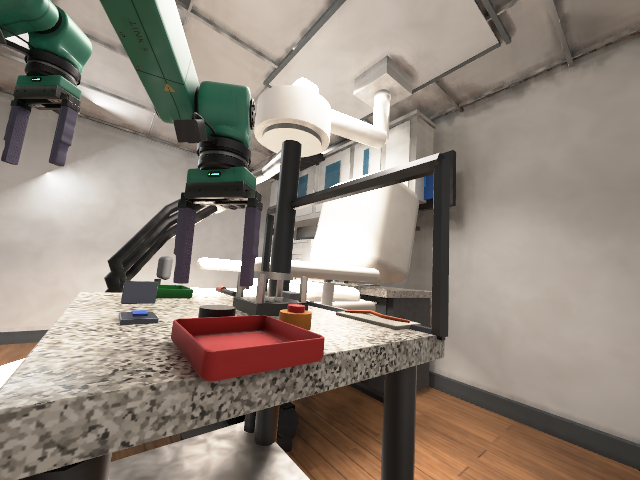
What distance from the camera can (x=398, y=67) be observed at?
2187mm

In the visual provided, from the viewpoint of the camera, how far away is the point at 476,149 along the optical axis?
2566 mm

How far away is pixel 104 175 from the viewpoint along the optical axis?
3.489 meters

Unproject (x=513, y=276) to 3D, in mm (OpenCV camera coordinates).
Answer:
(1616, 305, 2193)

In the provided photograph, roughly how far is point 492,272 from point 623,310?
2.550ft

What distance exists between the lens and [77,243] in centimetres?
328.7

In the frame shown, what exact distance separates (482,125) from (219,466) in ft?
10.261

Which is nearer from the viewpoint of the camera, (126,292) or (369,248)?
(126,292)

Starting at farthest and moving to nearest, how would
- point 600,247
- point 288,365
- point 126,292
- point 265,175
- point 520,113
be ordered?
point 520,113 > point 600,247 > point 265,175 > point 126,292 > point 288,365

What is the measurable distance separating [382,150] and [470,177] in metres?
0.922

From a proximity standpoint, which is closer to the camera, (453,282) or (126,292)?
(126,292)

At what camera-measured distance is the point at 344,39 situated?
198.5 cm

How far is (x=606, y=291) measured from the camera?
1.777 meters

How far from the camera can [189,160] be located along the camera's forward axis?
13.650 feet

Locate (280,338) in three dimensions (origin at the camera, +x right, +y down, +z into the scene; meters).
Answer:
(-0.050, 0.124, 0.330)

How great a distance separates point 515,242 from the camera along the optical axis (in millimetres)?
2215

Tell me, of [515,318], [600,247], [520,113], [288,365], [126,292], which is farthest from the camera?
[520,113]

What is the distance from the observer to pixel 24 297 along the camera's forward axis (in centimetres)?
298.3

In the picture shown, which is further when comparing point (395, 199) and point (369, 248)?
point (395, 199)

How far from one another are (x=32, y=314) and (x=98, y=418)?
4.312 meters

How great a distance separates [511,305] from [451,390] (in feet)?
3.093

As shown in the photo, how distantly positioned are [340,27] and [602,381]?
3.011 m

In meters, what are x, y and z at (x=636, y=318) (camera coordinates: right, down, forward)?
(2.004, 0.497, 1.663)
